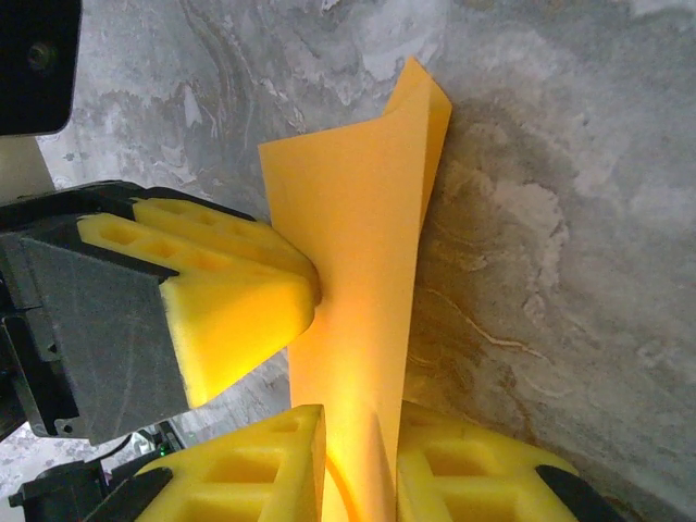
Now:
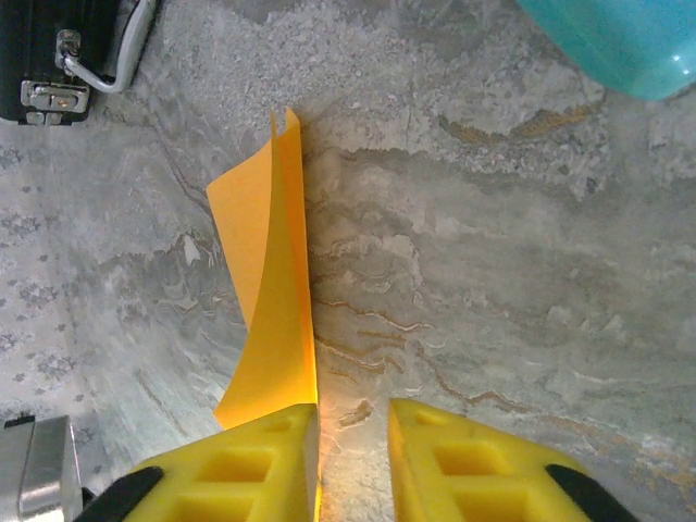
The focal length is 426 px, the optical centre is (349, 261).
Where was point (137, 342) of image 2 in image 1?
hidden
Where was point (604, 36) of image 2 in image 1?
out of view
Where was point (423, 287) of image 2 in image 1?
[555, 294]
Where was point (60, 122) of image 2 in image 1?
out of view
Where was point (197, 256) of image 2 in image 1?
[198, 118]
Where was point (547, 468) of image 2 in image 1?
on the gripper
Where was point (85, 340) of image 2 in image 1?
[92, 177]
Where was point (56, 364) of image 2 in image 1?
hidden
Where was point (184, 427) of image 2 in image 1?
hidden
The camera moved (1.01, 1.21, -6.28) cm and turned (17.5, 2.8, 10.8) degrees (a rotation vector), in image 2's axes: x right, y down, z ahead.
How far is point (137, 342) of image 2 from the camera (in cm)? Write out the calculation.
Match in image 1: hidden, so can't triangulate
Estimated depth ≈ 38.9 cm
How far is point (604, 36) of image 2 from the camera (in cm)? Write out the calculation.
Match in image 1: out of view, so can't triangulate
Estimated depth ≈ 6.3 cm
